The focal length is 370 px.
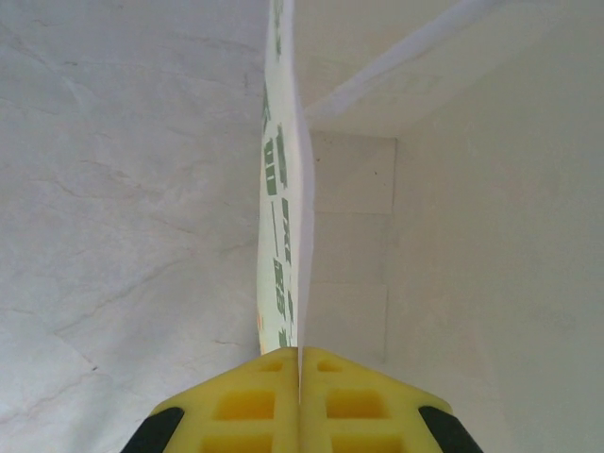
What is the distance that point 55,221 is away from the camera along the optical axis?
1.043 ft

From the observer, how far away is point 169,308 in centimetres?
32.7

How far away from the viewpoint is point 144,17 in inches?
12.56

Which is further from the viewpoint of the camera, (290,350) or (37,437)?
(37,437)

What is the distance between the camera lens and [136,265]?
0.324 metres

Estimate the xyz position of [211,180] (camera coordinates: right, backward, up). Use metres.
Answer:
(-0.075, -0.327, 0.041)

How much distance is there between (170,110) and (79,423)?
0.940 feet

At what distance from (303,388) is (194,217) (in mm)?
275

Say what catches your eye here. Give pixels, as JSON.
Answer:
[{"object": "paper bag", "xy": [281, 237]}]

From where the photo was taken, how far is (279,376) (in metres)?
0.075

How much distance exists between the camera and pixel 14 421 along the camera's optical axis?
0.320 m

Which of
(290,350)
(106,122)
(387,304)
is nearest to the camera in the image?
(290,350)

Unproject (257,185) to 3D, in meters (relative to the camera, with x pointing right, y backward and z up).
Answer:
(-0.035, -0.330, 0.037)

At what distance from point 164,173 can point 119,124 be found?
5.7 centimetres

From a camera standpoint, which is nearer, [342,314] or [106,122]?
[342,314]

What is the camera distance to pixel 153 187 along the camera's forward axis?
1.060 feet

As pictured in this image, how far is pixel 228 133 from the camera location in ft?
1.072

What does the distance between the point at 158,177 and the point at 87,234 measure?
7.9 cm
